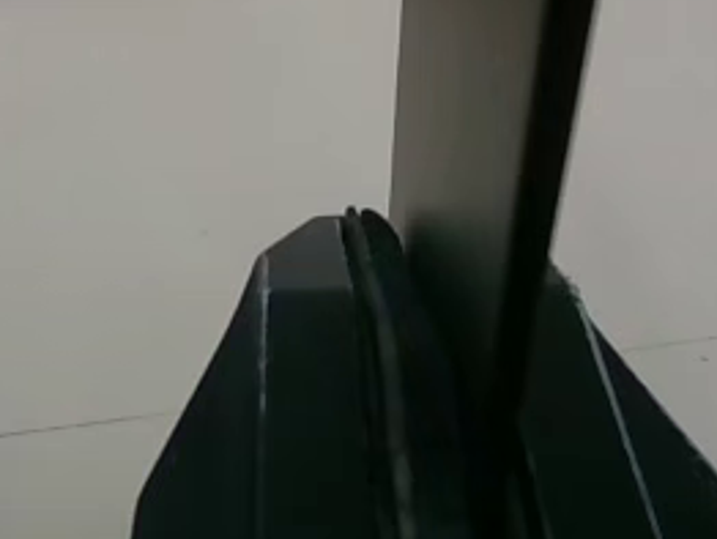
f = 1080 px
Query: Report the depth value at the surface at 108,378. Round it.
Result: 19 cm or so.
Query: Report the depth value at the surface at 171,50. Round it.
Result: 26 cm or so.
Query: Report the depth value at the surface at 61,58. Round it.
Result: 26 cm or so.
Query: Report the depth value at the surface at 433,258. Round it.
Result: 8 cm or so.
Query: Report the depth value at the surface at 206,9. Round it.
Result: 27 cm or so.
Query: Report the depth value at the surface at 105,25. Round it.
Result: 27 cm or so.
